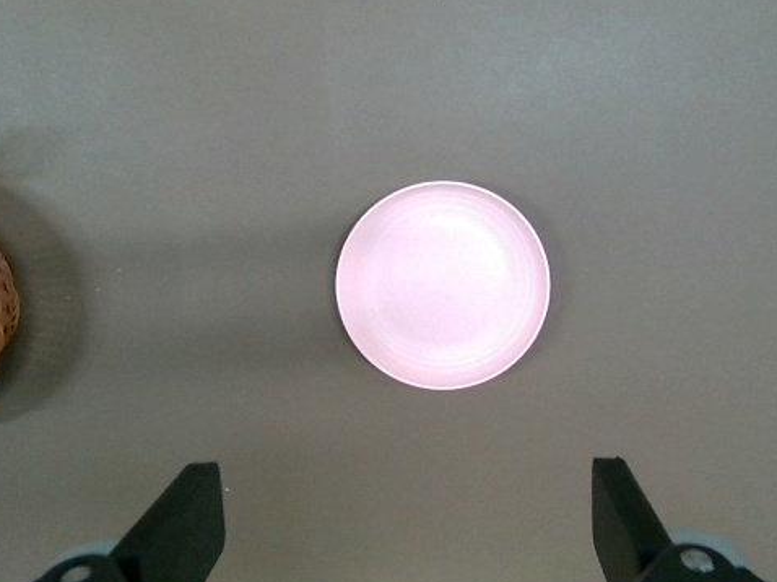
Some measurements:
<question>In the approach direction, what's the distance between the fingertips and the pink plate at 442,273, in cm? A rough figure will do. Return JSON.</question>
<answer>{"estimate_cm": 43}</answer>
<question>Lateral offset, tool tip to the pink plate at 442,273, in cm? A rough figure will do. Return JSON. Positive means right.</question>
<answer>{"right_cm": 1}</answer>
